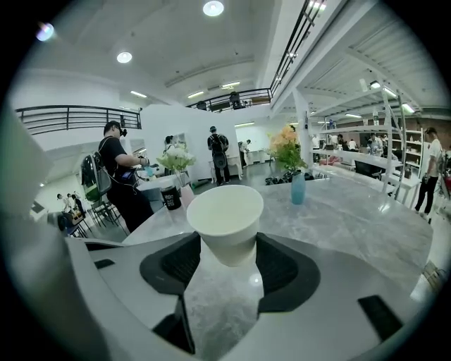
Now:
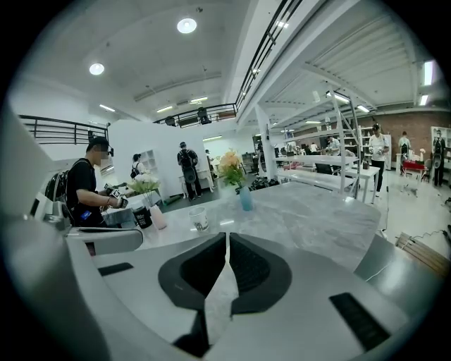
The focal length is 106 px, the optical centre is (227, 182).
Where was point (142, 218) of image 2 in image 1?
[171, 199]
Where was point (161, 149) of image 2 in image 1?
[191, 132]
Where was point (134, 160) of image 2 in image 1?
[167, 142]
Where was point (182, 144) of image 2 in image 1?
[213, 128]
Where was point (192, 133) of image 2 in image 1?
[224, 118]
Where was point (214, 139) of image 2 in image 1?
[246, 126]
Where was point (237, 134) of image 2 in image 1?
[271, 121]
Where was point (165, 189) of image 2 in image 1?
[194, 172]
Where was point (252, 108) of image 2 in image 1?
[289, 94]
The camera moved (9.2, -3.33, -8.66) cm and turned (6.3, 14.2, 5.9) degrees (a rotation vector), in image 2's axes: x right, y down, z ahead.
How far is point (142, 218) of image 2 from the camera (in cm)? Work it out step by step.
Same point in image 1: (171, 199)
Lens distortion: too large to triangulate
Estimated depth ≈ 49.2 cm
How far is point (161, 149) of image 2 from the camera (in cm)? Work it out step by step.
Same point in image 1: (191, 132)
Lens distortion: too large to triangulate
Estimated depth ≈ 318.7 cm
